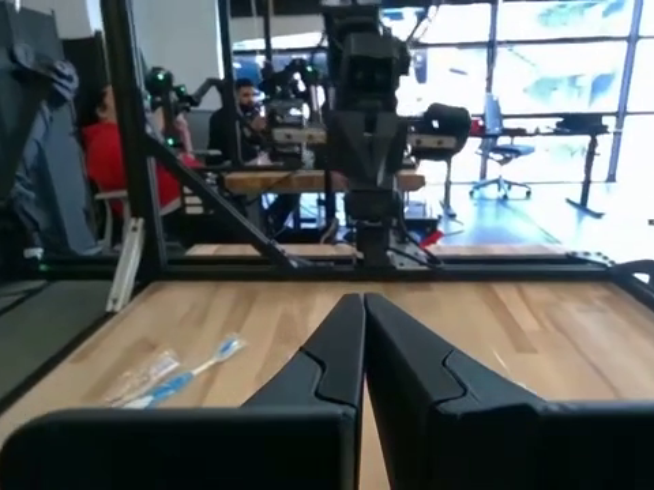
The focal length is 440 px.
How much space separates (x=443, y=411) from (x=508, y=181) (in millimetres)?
4561

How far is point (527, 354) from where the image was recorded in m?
0.49

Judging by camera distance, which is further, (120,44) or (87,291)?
(87,291)

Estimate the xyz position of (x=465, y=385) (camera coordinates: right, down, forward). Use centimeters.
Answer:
(2.0, 2.0, 6.3)

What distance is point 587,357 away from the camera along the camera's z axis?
0.48 m

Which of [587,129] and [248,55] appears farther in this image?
[587,129]

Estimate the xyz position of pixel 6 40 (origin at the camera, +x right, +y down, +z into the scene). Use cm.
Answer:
(-195.3, -124.8, 267.6)

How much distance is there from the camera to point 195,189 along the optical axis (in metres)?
0.69

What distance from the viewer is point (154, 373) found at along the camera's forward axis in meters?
0.47

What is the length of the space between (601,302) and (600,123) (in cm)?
426.5

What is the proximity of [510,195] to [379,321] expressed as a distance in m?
4.59

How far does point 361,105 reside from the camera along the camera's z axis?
40.6cm

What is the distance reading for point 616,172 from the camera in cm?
421.5

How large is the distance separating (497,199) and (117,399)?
439.1cm

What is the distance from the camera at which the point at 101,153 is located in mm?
2230

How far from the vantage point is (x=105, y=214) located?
2.38 meters

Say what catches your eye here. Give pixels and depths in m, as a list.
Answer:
- table (439,319): 0.576 m

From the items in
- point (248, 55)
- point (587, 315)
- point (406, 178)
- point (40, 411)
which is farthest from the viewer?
point (248, 55)
